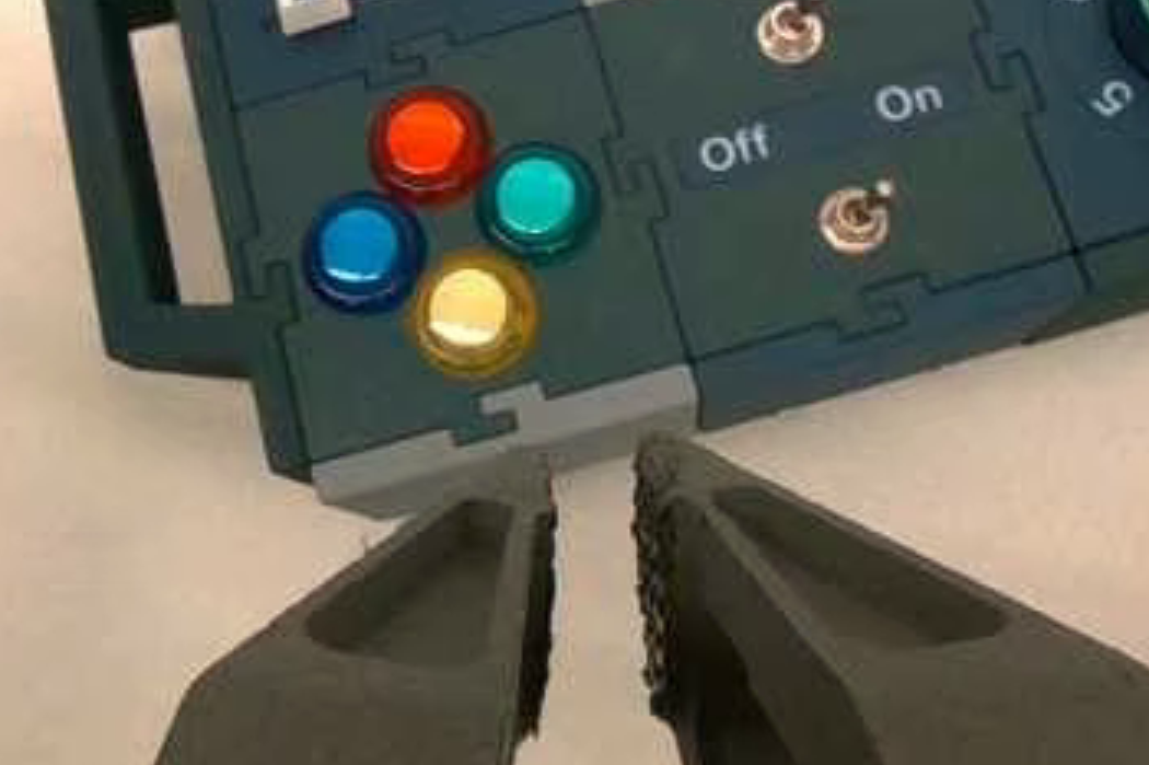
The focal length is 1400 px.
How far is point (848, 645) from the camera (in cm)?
8.9
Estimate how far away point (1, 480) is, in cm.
44.8
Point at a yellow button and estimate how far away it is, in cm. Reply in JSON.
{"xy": [477, 316], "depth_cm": 34.9}
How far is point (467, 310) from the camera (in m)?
0.350
